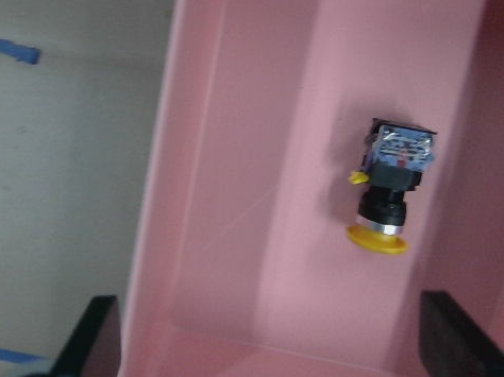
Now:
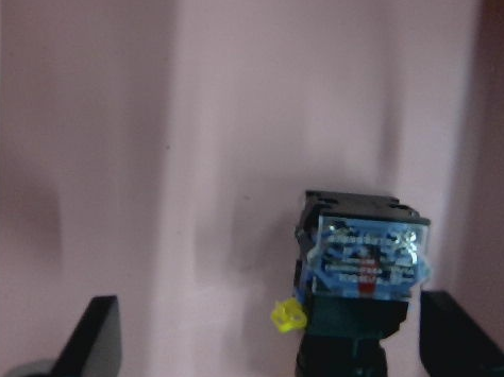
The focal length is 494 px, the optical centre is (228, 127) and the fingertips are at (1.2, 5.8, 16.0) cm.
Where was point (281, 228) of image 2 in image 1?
[356, 137]
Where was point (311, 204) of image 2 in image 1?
[376, 122]
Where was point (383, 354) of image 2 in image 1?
[405, 204]
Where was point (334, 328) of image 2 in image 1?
[383, 181]
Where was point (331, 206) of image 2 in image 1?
[387, 122]
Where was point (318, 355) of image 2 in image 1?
[372, 197]
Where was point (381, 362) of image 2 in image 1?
[403, 206]
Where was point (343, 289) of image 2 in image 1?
[389, 162]
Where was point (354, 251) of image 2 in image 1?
[397, 144]
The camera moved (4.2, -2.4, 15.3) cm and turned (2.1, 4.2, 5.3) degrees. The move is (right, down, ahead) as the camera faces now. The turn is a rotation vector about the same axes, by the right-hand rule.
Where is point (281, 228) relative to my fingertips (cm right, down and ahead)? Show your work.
In image 1: (356, 137)
Lens distortion: small
Without the rotation = (356, 137) rotated by (-2.1, -4.2, -5.3) degrees = (319, 145)
Shift in y = 145 - 228 = -83 px
Pixels from centre = 145 - 127 = 18 px
Depth = (focal length * move down - pixels from centre * move ahead) / shift = (494 * (-2.4) - 18 * 15.3) / (-83) = (-1185.6 - 275.4) / (-83) = -1461 / (-83) = 17.6 cm
Right of the camera = (x - centre x) * depth / focal length = (281 - 228) * 17.6 / 494 = 1.9 cm
Down from the camera = (y - centre y) * depth / focal length = (228 - 127) * 17.6 / 494 = 3.6 cm
Offset = (right, down, depth) - fingertips = (1.9, 3.6, 17.6) - (1.2, 5.8, 16.0) = (0.7, -2.2, 1.6) cm
Between the fingers? no
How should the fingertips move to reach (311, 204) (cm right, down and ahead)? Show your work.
In image 1: (376, 122)
Lens distortion: small
Without the rotation = (376, 122) rotated by (-2.1, -4.2, -5.3) degrees = (337, 128)
Shift in y = 128 - 204 = -76 px
Pixels from centre = 128 - 127 = 1 px
Depth = (focal length * move down - pixels from centre * move ahead) / shift = (494 * (-2.4) - 1 * 15.3) / (-76) = (-1185.6 - 15.3) / (-76) = -1200.9 / (-76) = 15.8 cm
Right of the camera = (x - centre x) * depth / focal length = (311 - 228) * 15.8 / 494 = 2.7 cm
Down from the camera = (y - centre y) * depth / focal length = (204 - 127) * 15.8 / 494 = 2.5 cm
Offset = (right, down, depth) - fingertips = (2.7, 2.5, 15.8) - (1.2, 5.8, 16.0) = (1.5, -3.3, -0.2) cm
Between the fingers? no
